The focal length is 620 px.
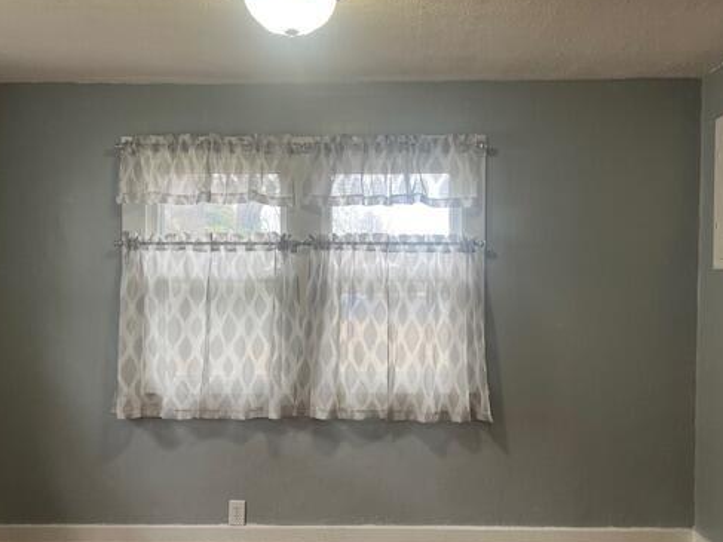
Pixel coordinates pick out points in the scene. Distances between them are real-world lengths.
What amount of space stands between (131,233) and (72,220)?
0.33m

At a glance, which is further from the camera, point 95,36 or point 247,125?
point 247,125

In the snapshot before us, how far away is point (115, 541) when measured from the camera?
120 inches

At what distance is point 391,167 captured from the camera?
3.00 meters

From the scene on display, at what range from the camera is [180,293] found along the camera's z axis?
9.87 feet

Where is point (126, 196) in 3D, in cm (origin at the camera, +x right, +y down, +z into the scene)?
(-115, -36, 303)

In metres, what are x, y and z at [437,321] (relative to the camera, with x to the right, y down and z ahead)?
(0.37, 0.25, 2.97)

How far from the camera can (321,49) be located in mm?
2655

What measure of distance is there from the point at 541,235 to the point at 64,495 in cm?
271

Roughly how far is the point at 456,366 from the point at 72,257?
198 centimetres

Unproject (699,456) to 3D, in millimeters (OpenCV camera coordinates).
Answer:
(1643, 902, 2962)

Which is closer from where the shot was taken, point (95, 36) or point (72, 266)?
point (95, 36)

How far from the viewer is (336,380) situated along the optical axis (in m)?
2.98

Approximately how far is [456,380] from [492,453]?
1.41 ft

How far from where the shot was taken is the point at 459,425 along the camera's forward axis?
119 inches

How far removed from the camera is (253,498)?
10.0ft

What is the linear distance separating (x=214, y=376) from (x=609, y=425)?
6.42 feet

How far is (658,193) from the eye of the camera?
3.01 meters

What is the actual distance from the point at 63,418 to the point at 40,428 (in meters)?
0.12

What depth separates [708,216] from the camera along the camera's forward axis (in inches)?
115
